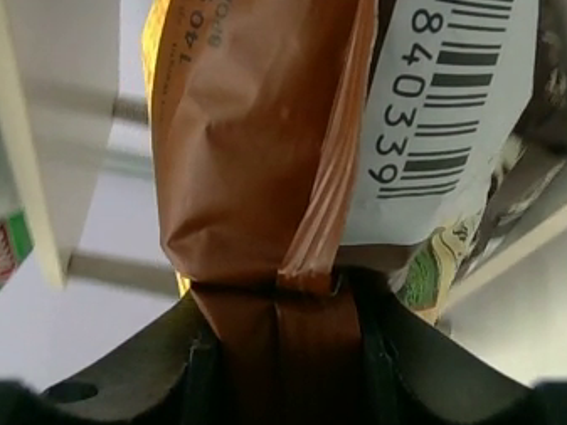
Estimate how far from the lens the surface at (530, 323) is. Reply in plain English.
Looking through the camera, the surface at (530, 323) is about 18.3 inches away.
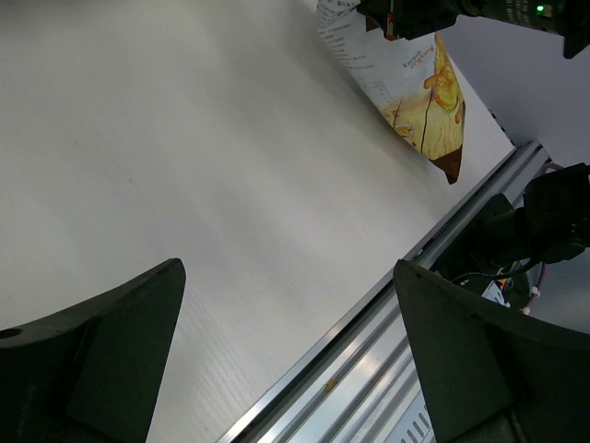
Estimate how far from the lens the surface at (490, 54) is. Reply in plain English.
Looking through the camera, the surface at (490, 54) is about 25.0 inches away.
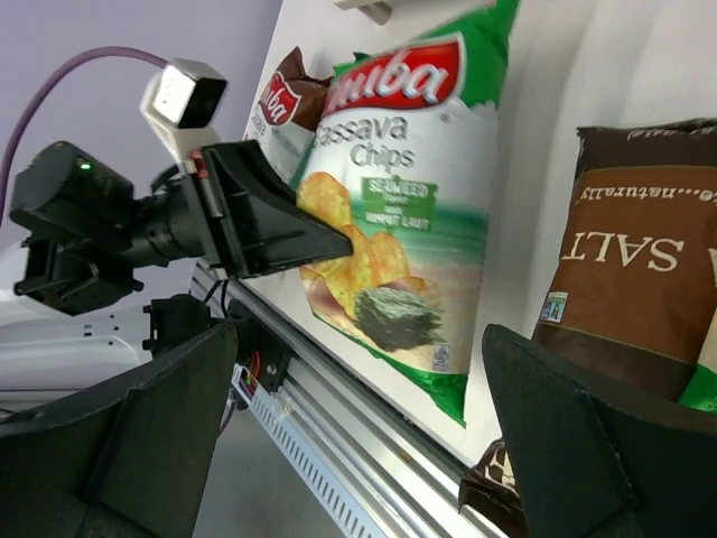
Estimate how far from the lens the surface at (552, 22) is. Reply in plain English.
Looking through the camera, the surface at (552, 22) is about 14.1 inches away.
